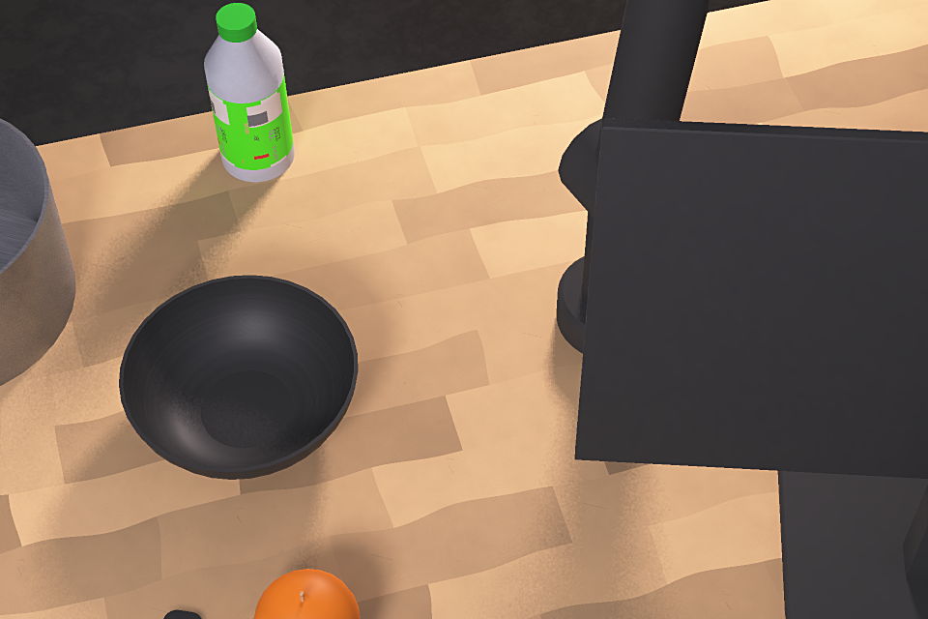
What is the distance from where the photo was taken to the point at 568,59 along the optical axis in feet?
4.759

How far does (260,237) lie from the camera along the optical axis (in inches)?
52.53

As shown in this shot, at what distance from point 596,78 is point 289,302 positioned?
0.367m

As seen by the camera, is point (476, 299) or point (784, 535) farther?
point (476, 299)

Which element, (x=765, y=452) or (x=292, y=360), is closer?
(x=765, y=452)

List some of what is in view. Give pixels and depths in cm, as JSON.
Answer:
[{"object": "bottle", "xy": [248, 98], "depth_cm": 129.1}]

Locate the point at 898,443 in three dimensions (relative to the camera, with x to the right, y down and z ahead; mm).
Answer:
(276, 85, 1051)

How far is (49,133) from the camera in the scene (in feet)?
8.551

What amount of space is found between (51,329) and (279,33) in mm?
1547

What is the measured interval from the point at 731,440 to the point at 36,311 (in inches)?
20.62

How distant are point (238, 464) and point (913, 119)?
643 mm

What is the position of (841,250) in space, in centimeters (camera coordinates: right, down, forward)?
(20.6, -3.2, 90.2)

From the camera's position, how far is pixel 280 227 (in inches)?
52.76

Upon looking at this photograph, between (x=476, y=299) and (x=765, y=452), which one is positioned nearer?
(x=765, y=452)

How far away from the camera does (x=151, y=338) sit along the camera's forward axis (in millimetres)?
1224

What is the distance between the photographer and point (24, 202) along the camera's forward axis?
1.328m

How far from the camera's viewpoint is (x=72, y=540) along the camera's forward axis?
117.1 centimetres

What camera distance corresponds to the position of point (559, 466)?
1.203m
